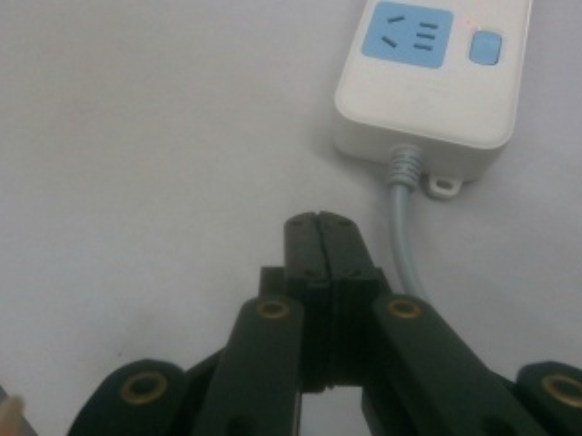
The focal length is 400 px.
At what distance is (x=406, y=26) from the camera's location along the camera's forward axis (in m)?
0.172

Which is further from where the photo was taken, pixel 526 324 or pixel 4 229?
pixel 4 229

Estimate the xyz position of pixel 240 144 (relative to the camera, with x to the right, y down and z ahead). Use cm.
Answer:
(-2.4, -3.5, 18.8)

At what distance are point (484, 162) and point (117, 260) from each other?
0.156 m

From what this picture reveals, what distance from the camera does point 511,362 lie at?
145 millimetres

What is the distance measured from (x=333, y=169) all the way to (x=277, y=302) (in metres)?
0.113

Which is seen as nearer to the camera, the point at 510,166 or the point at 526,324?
the point at 526,324

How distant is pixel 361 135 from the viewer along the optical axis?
16.2 cm

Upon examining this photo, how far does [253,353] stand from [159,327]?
0.109 m

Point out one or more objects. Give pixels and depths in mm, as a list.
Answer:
- strip (428,82): 160 mm

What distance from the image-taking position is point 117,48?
21.7 centimetres

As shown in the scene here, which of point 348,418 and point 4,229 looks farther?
point 4,229

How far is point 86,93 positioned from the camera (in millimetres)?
206

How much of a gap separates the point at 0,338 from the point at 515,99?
22.9cm

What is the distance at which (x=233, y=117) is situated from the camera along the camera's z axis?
0.638 ft

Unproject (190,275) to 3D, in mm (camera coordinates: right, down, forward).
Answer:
(-42, 24, 165)

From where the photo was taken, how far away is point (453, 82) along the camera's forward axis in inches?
6.28

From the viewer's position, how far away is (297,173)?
0.592ft
